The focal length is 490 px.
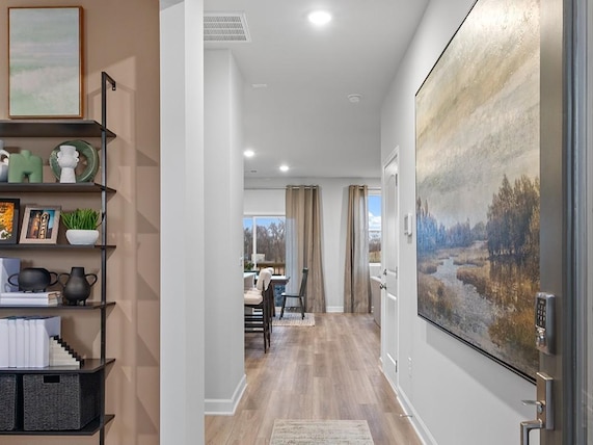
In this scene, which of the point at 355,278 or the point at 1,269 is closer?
the point at 1,269

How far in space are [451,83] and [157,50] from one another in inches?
55.2

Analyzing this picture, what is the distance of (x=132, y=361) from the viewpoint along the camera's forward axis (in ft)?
7.11

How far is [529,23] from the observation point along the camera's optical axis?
1553mm

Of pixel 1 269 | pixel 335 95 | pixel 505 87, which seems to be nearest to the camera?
pixel 505 87

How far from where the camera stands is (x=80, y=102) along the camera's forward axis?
2.18m

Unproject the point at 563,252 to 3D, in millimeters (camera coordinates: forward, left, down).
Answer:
(897, -491, 54)

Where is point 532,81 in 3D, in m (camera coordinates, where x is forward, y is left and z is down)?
(1.51, -0.73, -0.44)

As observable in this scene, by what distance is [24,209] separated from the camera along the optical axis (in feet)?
7.22

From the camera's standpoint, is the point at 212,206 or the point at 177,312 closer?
the point at 177,312

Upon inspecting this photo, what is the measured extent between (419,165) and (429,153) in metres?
0.29

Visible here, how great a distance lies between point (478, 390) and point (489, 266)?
0.61m

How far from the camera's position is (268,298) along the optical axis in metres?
7.04

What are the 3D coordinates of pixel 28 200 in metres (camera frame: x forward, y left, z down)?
(2.20, 1.20, -0.10)

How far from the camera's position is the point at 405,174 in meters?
3.78

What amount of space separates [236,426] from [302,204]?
706cm

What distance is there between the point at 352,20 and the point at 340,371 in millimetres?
3419

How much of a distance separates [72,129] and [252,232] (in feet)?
28.4

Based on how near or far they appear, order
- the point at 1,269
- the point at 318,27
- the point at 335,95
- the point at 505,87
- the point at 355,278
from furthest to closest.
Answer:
the point at 355,278 > the point at 335,95 > the point at 318,27 > the point at 1,269 > the point at 505,87

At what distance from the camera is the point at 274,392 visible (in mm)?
4310

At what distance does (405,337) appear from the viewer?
12.3ft

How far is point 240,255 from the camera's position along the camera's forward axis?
424cm
